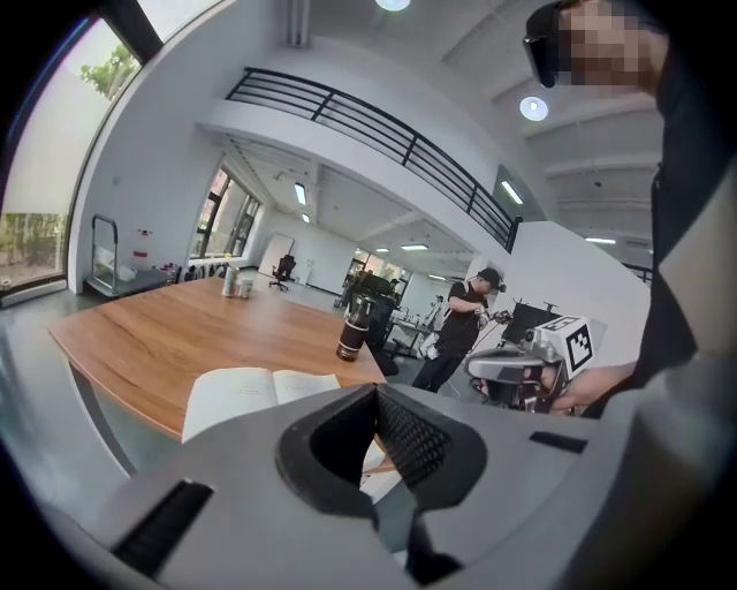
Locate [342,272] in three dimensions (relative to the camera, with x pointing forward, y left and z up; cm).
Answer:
(612.9, 105.7, 88.0)

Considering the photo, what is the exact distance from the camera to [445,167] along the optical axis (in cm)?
255.4

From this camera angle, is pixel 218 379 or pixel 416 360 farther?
pixel 416 360

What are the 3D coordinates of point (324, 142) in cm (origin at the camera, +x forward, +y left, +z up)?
(181.8, 63.8, 206.2)

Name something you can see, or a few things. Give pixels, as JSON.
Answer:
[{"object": "railed balcony", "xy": [370, 134]}]

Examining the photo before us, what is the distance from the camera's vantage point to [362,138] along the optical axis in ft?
6.873

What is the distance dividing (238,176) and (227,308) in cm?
467.3

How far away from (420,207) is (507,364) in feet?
8.965

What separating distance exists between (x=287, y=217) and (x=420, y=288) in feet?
17.650

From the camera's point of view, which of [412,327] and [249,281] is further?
[412,327]

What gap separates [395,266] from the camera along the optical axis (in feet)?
18.651

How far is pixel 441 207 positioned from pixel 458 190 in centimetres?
77.6

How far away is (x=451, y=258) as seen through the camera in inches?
173.61

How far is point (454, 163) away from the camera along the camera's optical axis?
2541mm

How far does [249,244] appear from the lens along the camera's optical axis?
5.358 meters

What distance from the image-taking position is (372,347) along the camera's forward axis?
5.833 feet

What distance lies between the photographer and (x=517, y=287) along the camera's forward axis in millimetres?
2947

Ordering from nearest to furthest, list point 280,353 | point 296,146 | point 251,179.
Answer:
point 280,353, point 296,146, point 251,179
